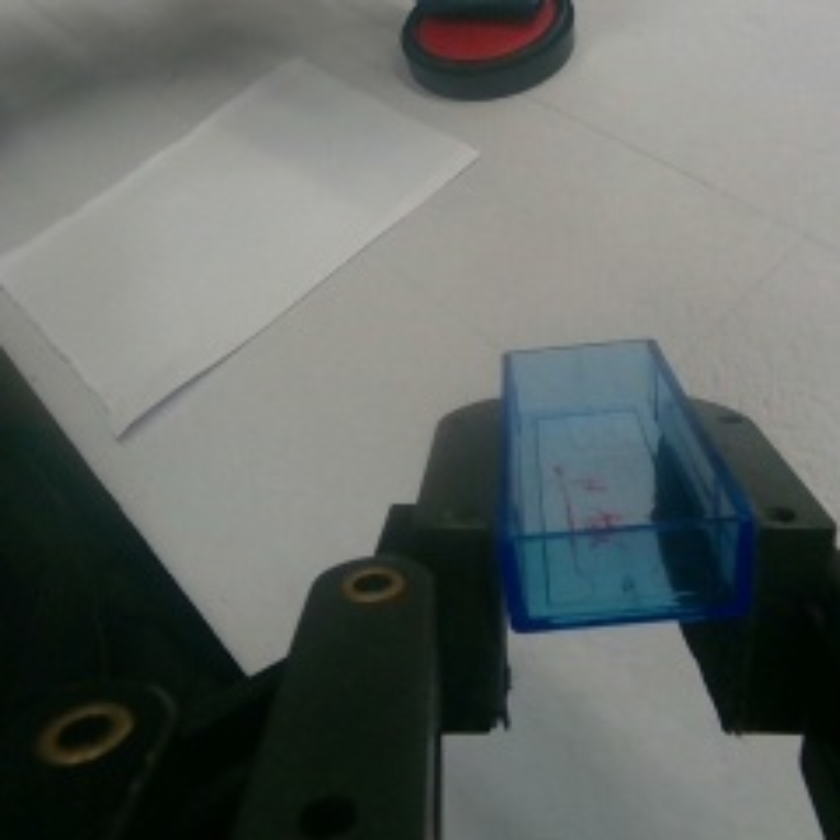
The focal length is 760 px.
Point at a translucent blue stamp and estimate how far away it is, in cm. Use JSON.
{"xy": [586, 540], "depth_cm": 7.6}
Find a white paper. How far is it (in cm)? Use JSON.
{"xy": [152, 281], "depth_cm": 26.1}
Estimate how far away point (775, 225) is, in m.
0.24
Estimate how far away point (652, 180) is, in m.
0.26
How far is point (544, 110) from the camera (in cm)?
28.3
